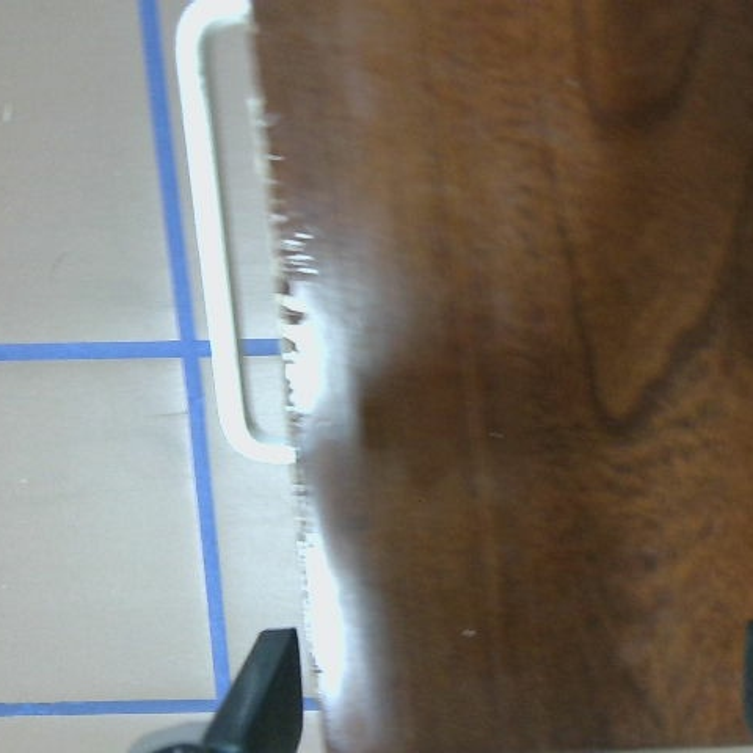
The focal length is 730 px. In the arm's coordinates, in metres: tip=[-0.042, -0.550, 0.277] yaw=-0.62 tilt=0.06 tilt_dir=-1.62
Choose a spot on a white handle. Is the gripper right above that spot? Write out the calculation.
White handle: pixel (228, 383)
Spot straight below the gripper: (493, 520)
Gap right in the picture: about -0.143 m
Gap up in the picture: about 0.014 m
Picture right, in the arm's axes = (cos(yaw), sin(yaw)) = (cos(-0.62), sin(-0.62)) = (0.814, -0.581)
Picture up, in the arm's axes = (-sin(yaw), cos(yaw)) = (0.581, 0.814)
Move = gap right * picture right + gap up * picture up = -0.143 * (0.814, -0.581) + 0.014 * (0.581, 0.814) = (-0.108, 0.094) m
New position = tip + move = (-0.042, -0.550) + (-0.108, 0.094) = (-0.150, -0.456) m
Length of the move = sqrt((-0.108)^2 + 0.094^2) = 0.143 m
Lined up (within 0.02 m)? 0.143 >= 0.02, so no
